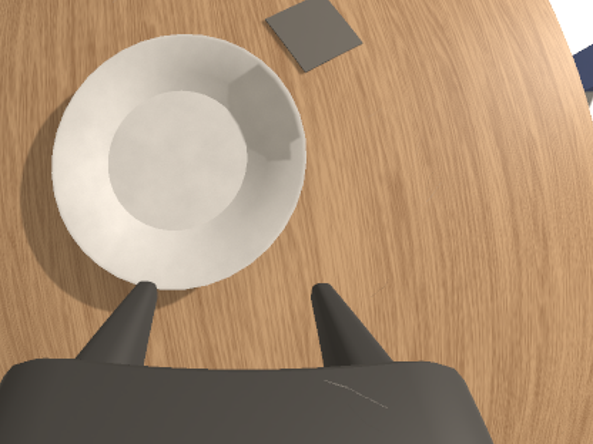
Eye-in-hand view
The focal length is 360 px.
Estimate depth: the spot at pixel (471, 162). Answer in cm. Roughly is fine. Leave out the unit.
=> 29
What distance separates the plate seen at (178, 161) from the camera in cm? Roughly is fine. Leave out the unit.
=> 26
Guess how far the tile seen at (314, 32) is from the lens. Answer in cm. Roughly is fine. Leave out the unit.
=> 27
Let me know the depth of the spot at pixel (77, 177). Answer in cm. Roughly is fine. Leave out the unit.
=> 24
For this image, determine the depth of the spot at pixel (493, 81). Answer in cm. Roughly is fine. Leave out the unit.
=> 29
